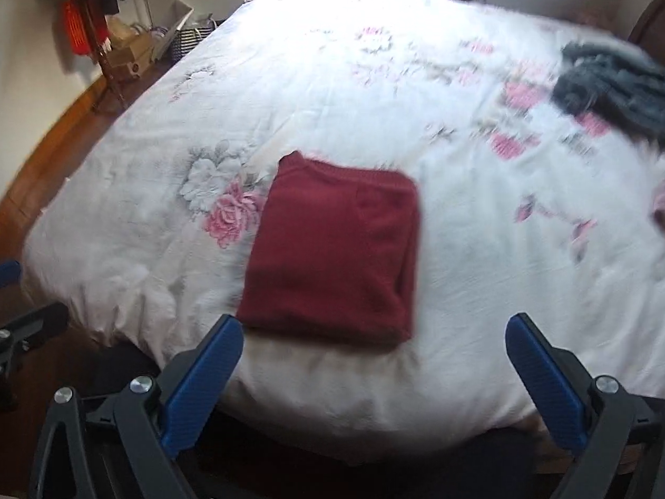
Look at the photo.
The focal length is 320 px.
the dark red knit sweater breadth:
23.8 cm.
farther from camera (the dark red knit sweater vs the flowered white bedsheet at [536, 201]):
The flowered white bedsheet.
